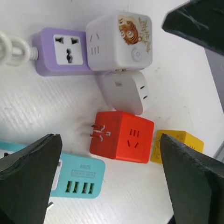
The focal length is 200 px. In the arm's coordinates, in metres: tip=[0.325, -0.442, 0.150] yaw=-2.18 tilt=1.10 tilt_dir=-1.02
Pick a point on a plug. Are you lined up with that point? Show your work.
Plug: pixel (121, 41)
Where the gripper would land if lowered vertically: (44, 134)
Error right in the picture ≈ 0.039 m
Error up in the picture ≈ 0.094 m
Picture right, in the arm's axes = (cos(yaw), sin(yaw)) = (cos(-2.18), sin(-2.18)) = (-0.572, -0.820)
Picture up, in the arm's axes = (-sin(yaw), cos(yaw)) = (0.820, -0.572)
Move = error right × picture right + error up × picture up = 0.039 × (-0.572, -0.820) + 0.094 × (0.820, -0.572) = (0.055, -0.086) m
New position = tip + move = (0.325, -0.442) + (0.055, -0.086) = (0.380, -0.528) m
Distance to move = √(0.055² + (-0.086)²) = 0.102 m
Lined up (within 0.02 m)? 0.102 ≥ 0.02, so no
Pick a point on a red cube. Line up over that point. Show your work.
Red cube: pixel (123, 136)
Where the gripper would land if lowered vertically: (44, 134)
Error right in the picture ≈ 0.071 m
Error up in the picture ≈ -0.003 m
Picture right, in the arm's axes = (cos(yaw), sin(yaw)) = (cos(-2.18), sin(-2.18)) = (-0.572, -0.820)
Picture up, in the arm's axes = (-sin(yaw), cos(yaw)) = (0.820, -0.572)
Move = error right × picture right + error up × picture up = 0.071 × (-0.572, -0.820) + (-0.003) × (0.820, -0.572) = (-0.043, -0.057) m
New position = tip + move = (0.325, -0.442) + (-0.043, -0.057) = (0.282, -0.499) m
Distance to move = √((-0.043)² + (-0.057)²) = 0.071 m
Lined up before the move (within 0.02 m)? 0.071 ≥ 0.02, so no
